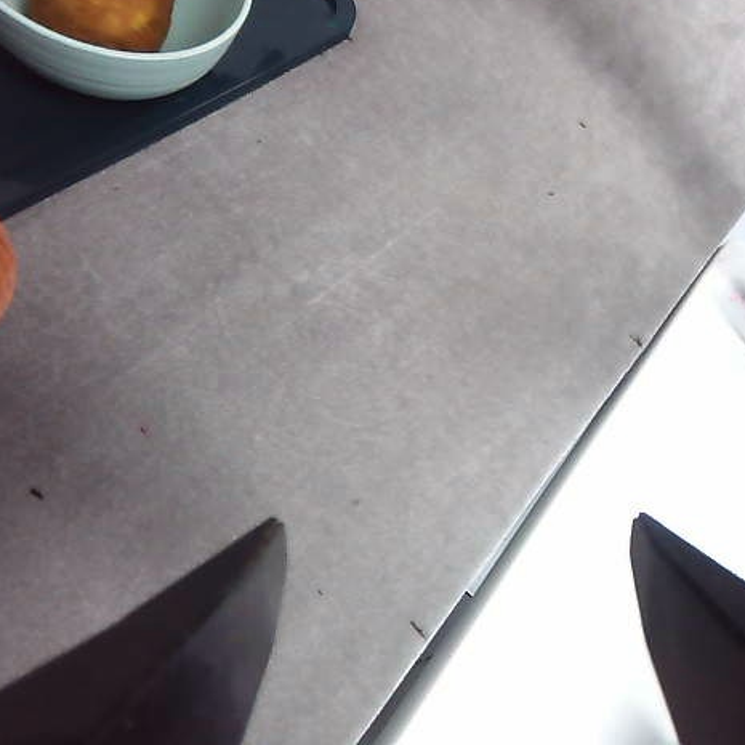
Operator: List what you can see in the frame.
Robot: A pale bowl with an orange-brown item in it, a dark tray, part of an orange object at the left edge, a grey surface with dark specks, a white area and two dark gripper fingers.
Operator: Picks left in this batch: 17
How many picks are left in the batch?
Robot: 17 picks
Operator: What is the remaining forward travel for the fingers to reach the yellow-brown fruit located at (104, 4)? I need it in m. Answer in a sentence.
Robot: Depth-wise, along the approach, the yellow-brown fruit located at (104, 4) lies in front of the fingers by 0.237 metres.
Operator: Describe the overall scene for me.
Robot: The camera looks down at a grey, lightly scratched surface dotted with small dark specks, with a bright white area beyond its edge at the lower right. A pale bowl holding an orange-brown item sits on a dark tray at the top left, and part of an orange object shows at the left edge. Two dark gripper fingers reach in from the bottom.
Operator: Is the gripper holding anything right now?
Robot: No, it's empty.
